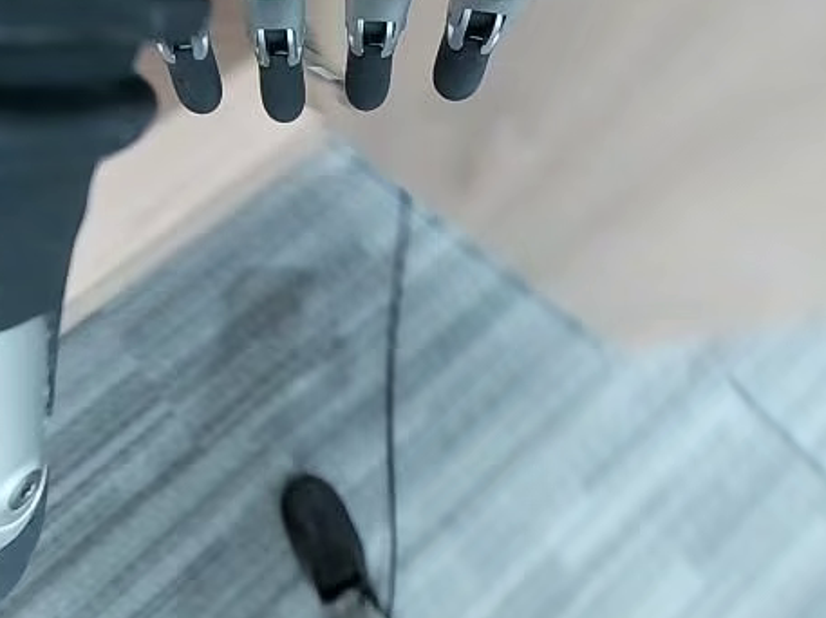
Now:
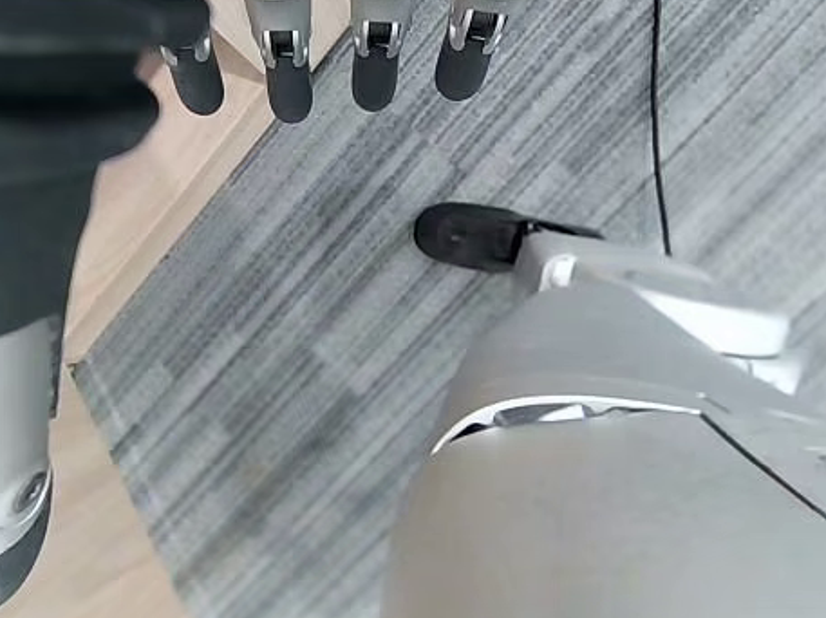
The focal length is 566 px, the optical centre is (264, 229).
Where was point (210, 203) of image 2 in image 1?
out of view
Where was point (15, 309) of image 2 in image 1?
on the gripper
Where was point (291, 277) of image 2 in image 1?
hidden
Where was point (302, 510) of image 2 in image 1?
out of view
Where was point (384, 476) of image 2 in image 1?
out of view
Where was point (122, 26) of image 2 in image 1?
on the gripper
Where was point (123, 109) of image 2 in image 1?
on the gripper
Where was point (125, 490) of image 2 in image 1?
out of view
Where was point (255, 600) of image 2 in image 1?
out of view
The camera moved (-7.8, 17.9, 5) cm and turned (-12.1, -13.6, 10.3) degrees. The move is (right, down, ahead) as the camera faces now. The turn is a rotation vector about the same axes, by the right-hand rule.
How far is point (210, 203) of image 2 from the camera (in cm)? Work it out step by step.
In image 1: out of view, so can't triangulate
Depth ≈ 65.9 cm
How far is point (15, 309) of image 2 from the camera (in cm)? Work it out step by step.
In image 1: it moves with the camera, so can't triangulate
Depth ≈ 6.5 cm
